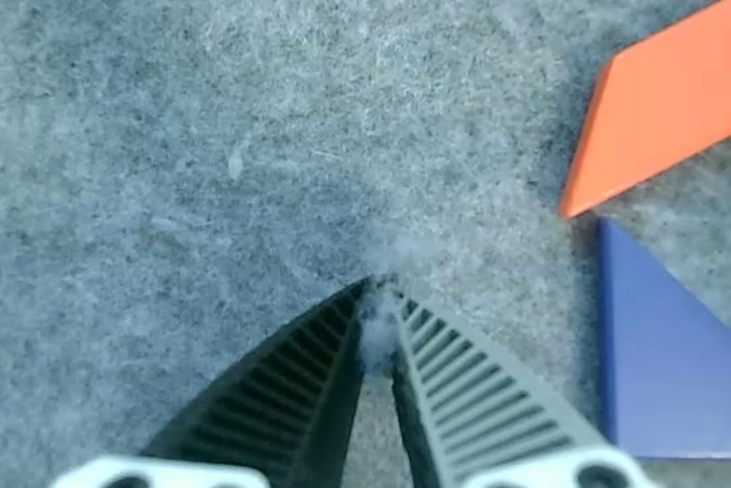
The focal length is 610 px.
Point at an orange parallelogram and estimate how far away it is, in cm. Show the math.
Location: (696, 79)
Endpoints: (664, 30), (722, 141)
Size in pixels = √((722 − 664)² + (141 − 30)²) = 125 px
True size ≈ 2.4 cm
Depth = focal length × true size ÷ size in pixels = 610 × 2.4 ÷ 125 = 11.7 cm
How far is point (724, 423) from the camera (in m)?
0.116
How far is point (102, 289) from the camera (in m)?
0.136
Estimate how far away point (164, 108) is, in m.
0.138
